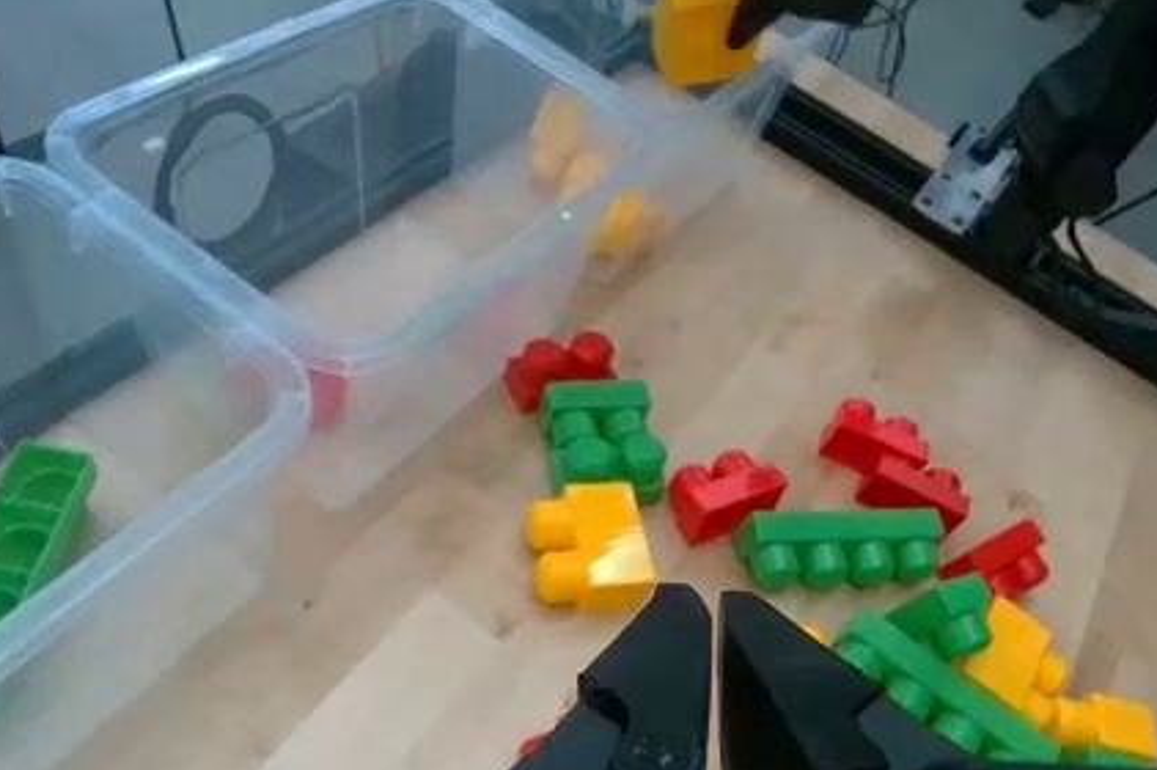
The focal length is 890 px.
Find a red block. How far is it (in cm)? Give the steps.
Position in the image: (718, 493)
Edges: (675, 512), (781, 473)
Size in the image = √((781 - 675)² + (512 - 473)²) = 113 px
True size ≈ 6.7 cm
Depth = focal length × true size / size in the image = 890 × 6.7 / 113 = 52.8 cm
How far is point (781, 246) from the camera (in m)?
0.699
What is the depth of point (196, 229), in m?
0.470
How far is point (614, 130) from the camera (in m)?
0.477
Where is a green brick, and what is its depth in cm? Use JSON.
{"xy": [944, 699], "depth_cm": 46.4}
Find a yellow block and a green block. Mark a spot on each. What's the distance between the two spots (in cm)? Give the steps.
Yellow block: pixel (583, 523), depth ≈ 47.4 cm
Green block: pixel (864, 548), depth ≈ 51.7 cm
Difference across the image ≈ 16.2 cm
Depth difference = 51.7 - 47.4 = 4.3 cm
Straight-line distance = √(difference across the image² + depth difference²) = √(16.2² + 4.3²) = 16.8 cm
